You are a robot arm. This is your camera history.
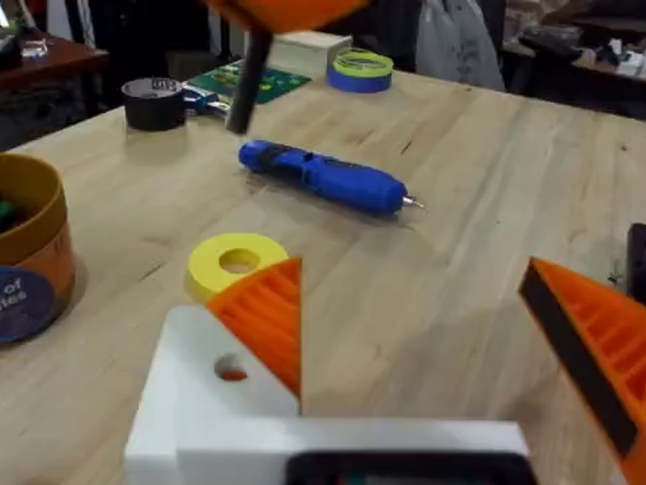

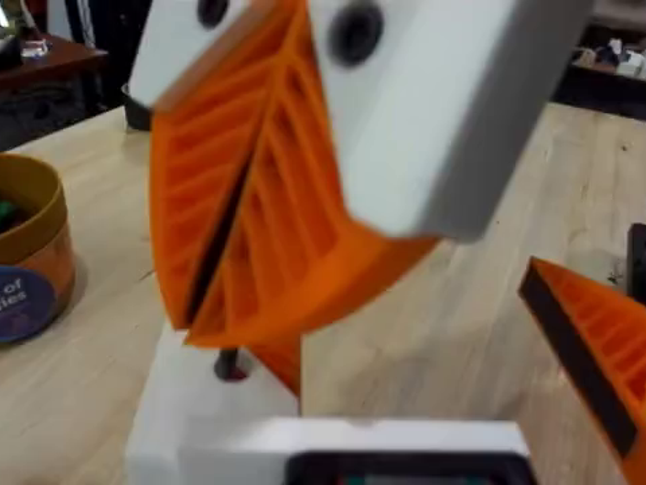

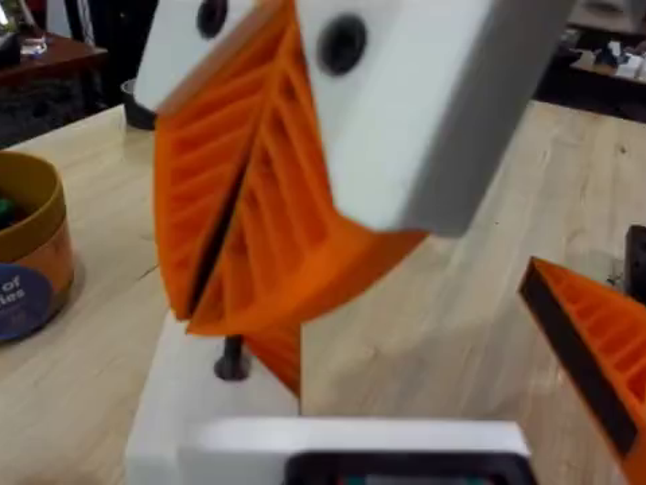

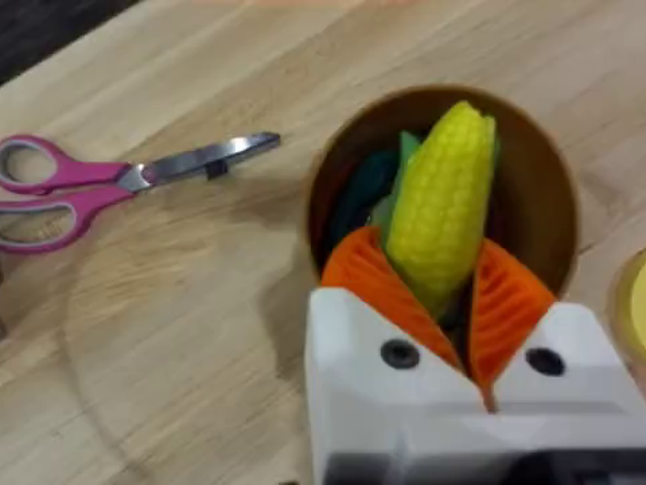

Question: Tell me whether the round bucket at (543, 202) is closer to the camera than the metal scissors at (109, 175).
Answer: yes

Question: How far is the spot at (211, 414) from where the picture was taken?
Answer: 0.323 meters

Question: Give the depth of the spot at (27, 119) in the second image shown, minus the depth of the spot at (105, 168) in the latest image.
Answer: 2.501 meters

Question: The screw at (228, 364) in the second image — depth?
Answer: 0.101 meters

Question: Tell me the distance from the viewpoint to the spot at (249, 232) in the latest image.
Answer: 0.349 meters

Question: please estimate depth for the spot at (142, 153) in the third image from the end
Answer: 0.621 meters

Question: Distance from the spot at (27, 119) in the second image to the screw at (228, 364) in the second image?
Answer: 3.345 meters

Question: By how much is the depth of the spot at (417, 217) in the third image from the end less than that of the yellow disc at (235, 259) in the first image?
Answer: 0.359 meters

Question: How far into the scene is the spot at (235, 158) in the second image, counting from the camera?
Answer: 0.128 meters

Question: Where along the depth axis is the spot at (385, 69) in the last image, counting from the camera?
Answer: 0.380 meters

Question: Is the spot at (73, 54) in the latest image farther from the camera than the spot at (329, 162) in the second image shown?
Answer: yes

